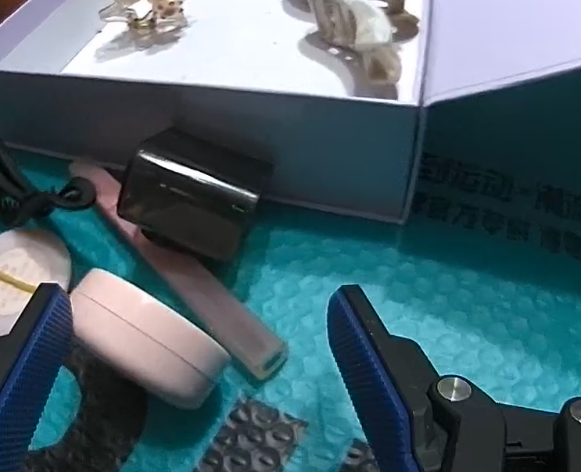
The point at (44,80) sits 0.176 meters from the camera.
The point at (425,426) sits 0.078 meters from the camera.
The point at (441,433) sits 0.078 meters from the camera.
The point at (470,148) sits 0.204 meters from the camera.
